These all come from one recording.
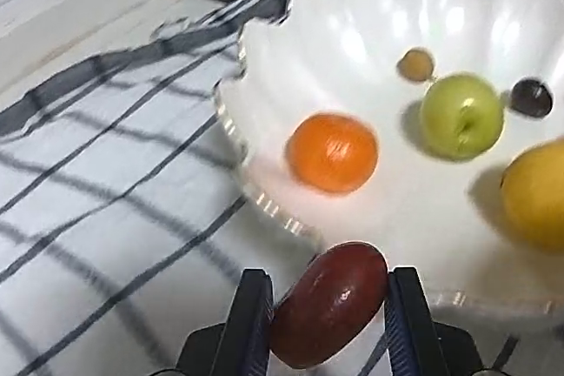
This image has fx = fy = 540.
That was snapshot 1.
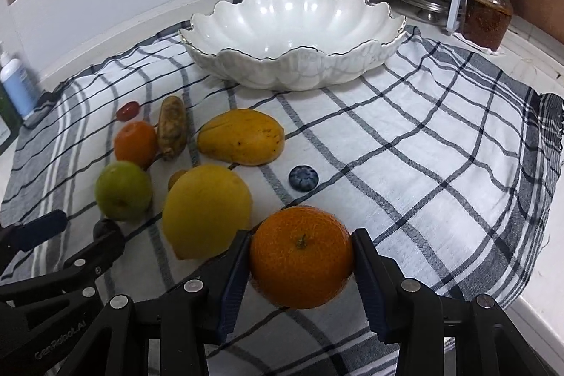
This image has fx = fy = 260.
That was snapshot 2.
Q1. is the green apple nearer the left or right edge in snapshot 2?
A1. Left

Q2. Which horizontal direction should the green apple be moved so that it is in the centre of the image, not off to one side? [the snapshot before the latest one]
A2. Left

